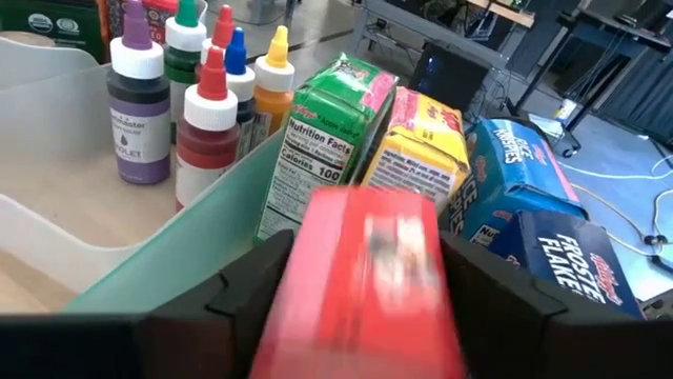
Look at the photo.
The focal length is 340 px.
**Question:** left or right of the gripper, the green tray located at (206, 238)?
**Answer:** left

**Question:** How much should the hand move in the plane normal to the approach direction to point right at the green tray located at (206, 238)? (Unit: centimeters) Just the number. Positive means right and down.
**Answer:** -8.0, 3.5

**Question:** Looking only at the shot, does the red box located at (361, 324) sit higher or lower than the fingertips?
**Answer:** lower

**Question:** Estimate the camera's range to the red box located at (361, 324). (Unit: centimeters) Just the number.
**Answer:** 6.8

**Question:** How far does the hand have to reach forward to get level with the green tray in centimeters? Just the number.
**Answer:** 6.7

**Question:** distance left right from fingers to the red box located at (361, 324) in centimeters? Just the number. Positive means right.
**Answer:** -0.5

